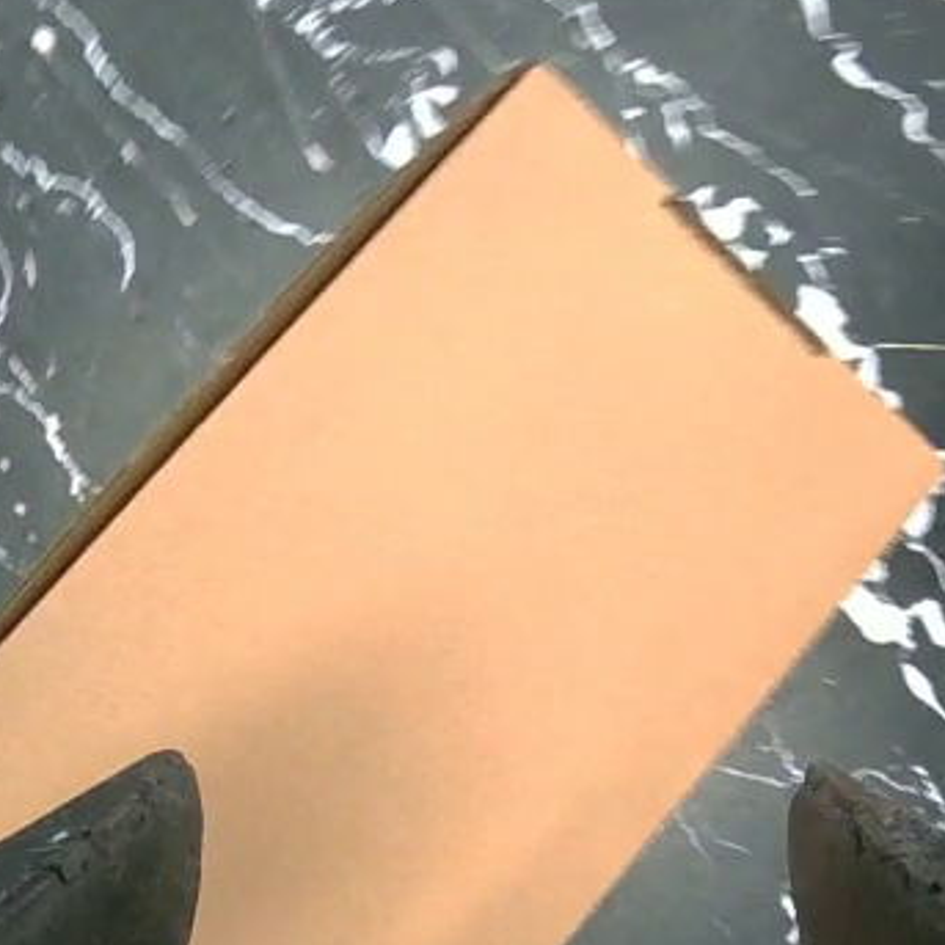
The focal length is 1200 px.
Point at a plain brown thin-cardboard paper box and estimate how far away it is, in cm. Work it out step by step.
Location: (478, 546)
Opposite edges: (196, 396), (680, 796)
Size in the image = sqrt((680 - 196)^2 + (796 - 396)^2) = 628 px
Real size ≈ 13.5 cm
Depth = focal length * real size / size in the image = 1200 * 13.5 / 628 = 25.8 cm
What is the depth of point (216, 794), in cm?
24.6
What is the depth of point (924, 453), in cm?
27.5
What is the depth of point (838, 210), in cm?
30.4
